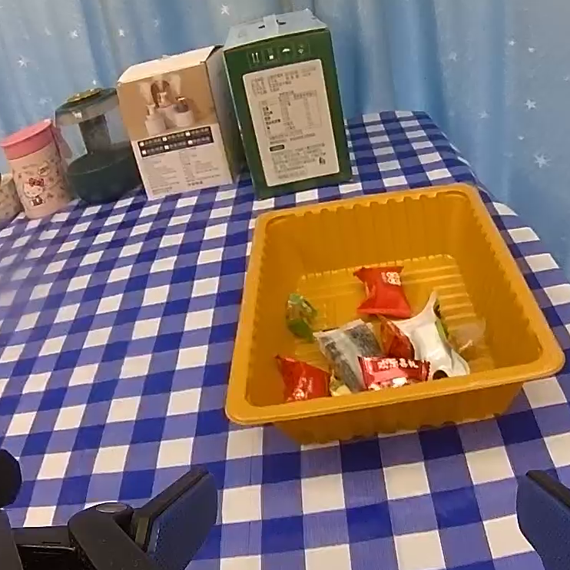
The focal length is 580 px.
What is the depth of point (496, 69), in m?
0.890
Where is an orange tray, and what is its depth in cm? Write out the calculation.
Pixel: (524, 300)
Edges: (235, 337), (531, 291)
Size in the image = sqrt((531 - 235)**2 + (337 - 291)**2) = 300 px
True size ~ 21.5 cm
Distance = focal length * true size / size in the image = 580 * 21.5 / 300 = 41.6 cm
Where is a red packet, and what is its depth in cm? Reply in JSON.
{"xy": [383, 289], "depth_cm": 49.5}
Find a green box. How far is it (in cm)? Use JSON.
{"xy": [290, 109], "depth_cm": 64.0}
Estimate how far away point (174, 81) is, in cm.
66.8
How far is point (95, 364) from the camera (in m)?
0.500
